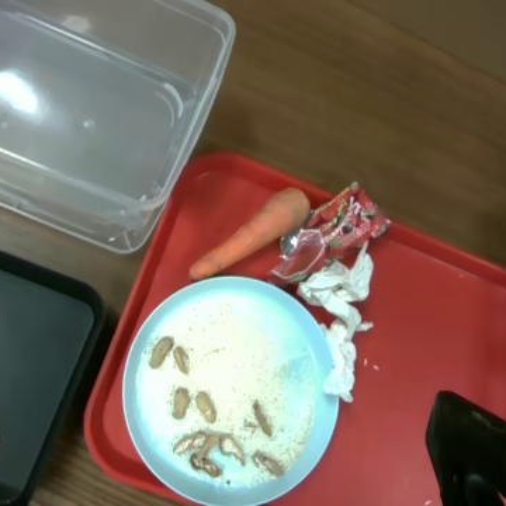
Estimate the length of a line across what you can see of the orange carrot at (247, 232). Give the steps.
Real size ~ 12.3 cm
Edge pixels: (190, 268), (305, 198)
Size in pixels = sqrt((305 - 190)**2 + (268 - 198)**2) = 135 px
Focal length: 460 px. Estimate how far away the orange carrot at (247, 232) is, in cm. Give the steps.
Distance from the camera = focal length * real size / size in pixels = 460 * 12.3 / 135 = 41.9 cm
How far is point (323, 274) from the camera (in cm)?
39.8
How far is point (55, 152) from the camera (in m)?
0.42
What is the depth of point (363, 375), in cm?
42.3
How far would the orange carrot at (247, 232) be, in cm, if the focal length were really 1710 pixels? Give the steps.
Distance from the camera = focal length * real size / size in pixels = 1710 * 12.3 / 135 = 155.8 cm
